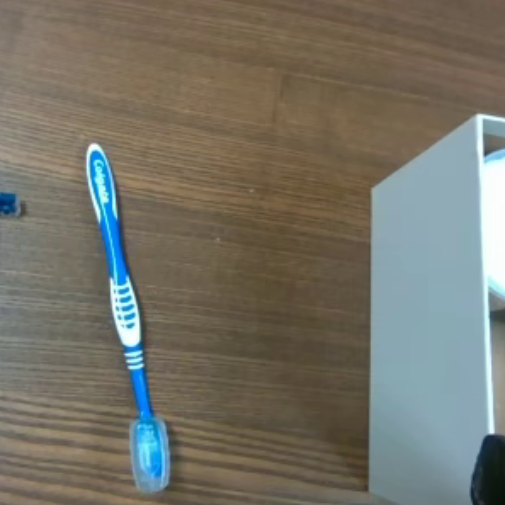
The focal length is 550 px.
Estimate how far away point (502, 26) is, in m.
0.401
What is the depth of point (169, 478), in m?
0.290
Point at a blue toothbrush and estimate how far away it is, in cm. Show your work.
Location: (148, 437)
Endpoints: (103, 150), (155, 489)
Size in the image = √((155 − 103)² + (489 − 150)²) = 343 px
Actual size ≈ 18.3 cm
Distance = focal length × actual size / size in the image = 550 × 18.3 / 343 = 29.3 cm
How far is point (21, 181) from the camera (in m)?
0.307
